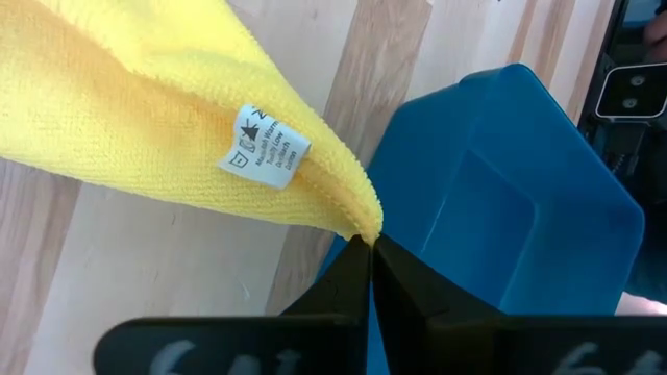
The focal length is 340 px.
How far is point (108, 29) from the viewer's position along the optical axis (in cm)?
10.2

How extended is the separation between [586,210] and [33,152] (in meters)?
0.31

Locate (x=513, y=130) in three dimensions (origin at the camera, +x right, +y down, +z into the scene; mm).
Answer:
(98, -33, 186)

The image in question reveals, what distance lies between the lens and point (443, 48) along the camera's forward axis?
20.5cm

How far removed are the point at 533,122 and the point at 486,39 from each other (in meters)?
0.08

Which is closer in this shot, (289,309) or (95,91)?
(289,309)

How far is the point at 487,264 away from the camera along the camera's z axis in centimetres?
25.3

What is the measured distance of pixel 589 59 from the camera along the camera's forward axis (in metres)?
0.28

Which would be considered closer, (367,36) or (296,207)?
(296,207)

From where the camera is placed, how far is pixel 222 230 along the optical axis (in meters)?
0.15

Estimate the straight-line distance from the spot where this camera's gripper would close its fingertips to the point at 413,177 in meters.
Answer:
0.05

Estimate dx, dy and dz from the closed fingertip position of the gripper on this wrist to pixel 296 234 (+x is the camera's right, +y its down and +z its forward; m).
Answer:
(-0.031, 0.003, 0.064)

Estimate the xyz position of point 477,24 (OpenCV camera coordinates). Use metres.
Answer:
(0.091, -0.108, 0.217)

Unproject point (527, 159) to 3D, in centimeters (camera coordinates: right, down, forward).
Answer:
(12.2, -2.0, 21.4)

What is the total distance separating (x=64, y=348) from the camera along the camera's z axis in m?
0.13

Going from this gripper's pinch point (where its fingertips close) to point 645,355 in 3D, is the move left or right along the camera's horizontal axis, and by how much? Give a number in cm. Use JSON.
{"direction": "right", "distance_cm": 2.2}

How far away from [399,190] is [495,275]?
15.6 centimetres

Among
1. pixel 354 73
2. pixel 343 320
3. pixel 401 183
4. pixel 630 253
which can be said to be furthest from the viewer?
pixel 630 253

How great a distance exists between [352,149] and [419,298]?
12.7cm

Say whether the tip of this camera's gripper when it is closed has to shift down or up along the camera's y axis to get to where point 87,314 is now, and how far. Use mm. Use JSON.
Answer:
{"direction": "down", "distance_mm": 30}

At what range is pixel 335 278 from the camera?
0.07 m

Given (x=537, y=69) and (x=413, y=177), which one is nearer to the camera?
(x=413, y=177)

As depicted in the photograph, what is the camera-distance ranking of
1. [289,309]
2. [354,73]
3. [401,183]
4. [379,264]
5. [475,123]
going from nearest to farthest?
[289,309] < [379,264] < [475,123] < [401,183] < [354,73]

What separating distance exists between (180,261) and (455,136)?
0.13 metres

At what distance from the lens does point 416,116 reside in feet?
0.56

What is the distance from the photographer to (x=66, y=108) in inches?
4.14

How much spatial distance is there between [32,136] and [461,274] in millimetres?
241
